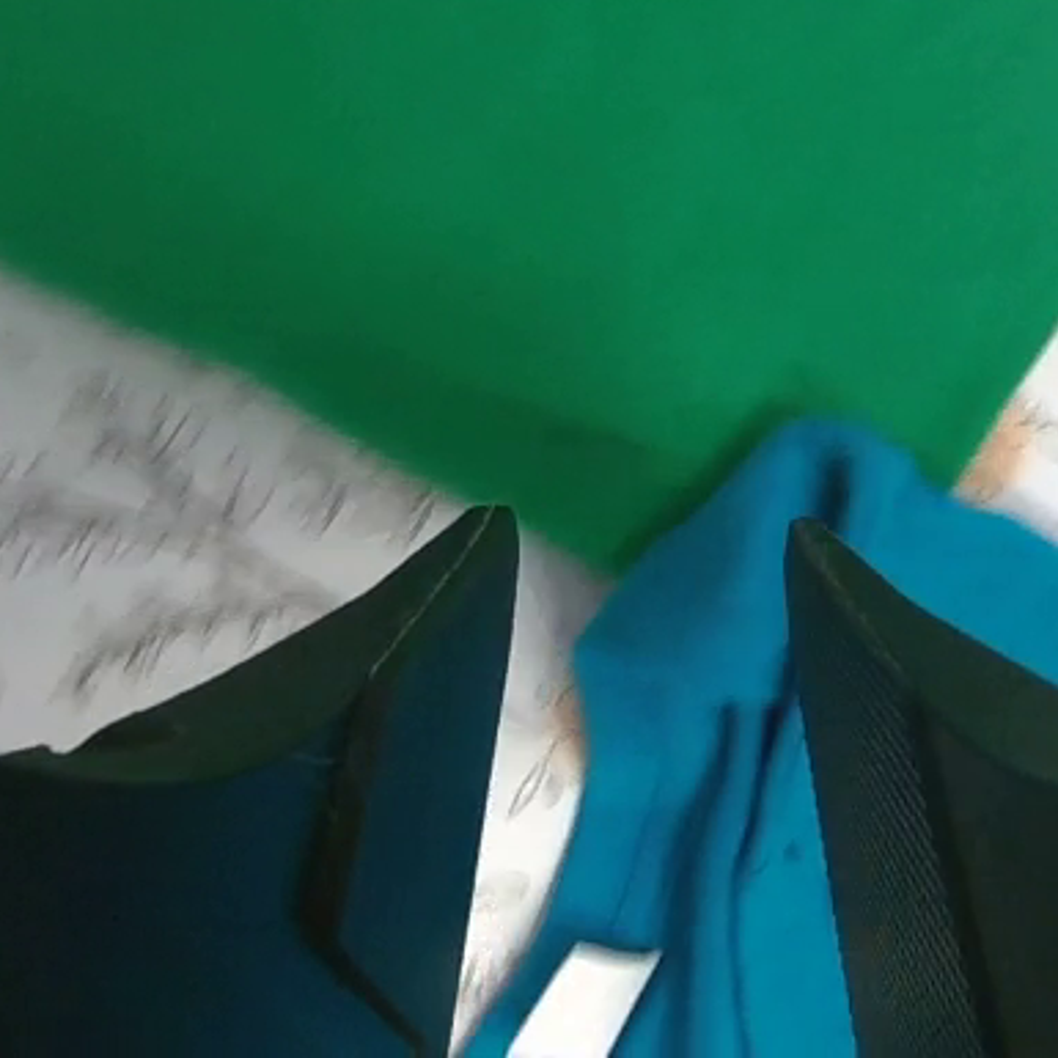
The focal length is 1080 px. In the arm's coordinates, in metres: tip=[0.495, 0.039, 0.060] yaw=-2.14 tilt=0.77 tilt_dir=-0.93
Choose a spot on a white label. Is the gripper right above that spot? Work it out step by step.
White label: at (578, 1018)
Going straight down, the gripper lands at: (587, 490)
Error right in the picture ≈ 0.000 m
Error up in the picture ≈ -0.107 m
Picture right, in the arm's axes = (cos(yaw), sin(yaw)) = (cos(-2.14), sin(-2.14)) = (-0.539, -0.842)
Picture up, in the arm's axes = (-sin(yaw), cos(yaw)) = (0.842, -0.539)
Move = error right · picture right + error up · picture up = 0.000 · (-0.539, -0.842) + (-0.107) · (0.842, -0.539) = (-0.090, 0.058) m
New position = tip + move = (0.495, 0.039) + (-0.090, 0.058) = (0.405, 0.097) m
Length of the move = √((-0.090)² + 0.058²) = 0.107 m
Lined up (within 0.02 m)? 0.107 ≥ 0.02, so no
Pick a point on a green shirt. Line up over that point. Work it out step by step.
Green shirt: at (583, 108)
Going straight down, the gripper lands at: (587, 490)
Error right in the picture ≈ -0.001 m
Error up in the picture ≈ 0.060 m
Picture right, in the arm's axes = (cos(yaw), sin(yaw)) = (cos(-2.14), sin(-2.14)) = (-0.539, -0.842)
Picture up, in the arm's axes = (-sin(yaw), cos(yaw)) = (0.842, -0.539)
Move = error right · picture right + error up · picture up = -0.001 · (-0.539, -0.842) + 0.060 · (0.842, -0.539) = (0.051, -0.031) m
New position = tip + move = (0.495, 0.039) + (0.051, -0.031) = (0.546, 0.008) m
Length of the move = √(0.051² + (-0.031)²) = 0.060 m
Lined up before moving (within 0.02 m)? 0.060 ≥ 0.02, so no
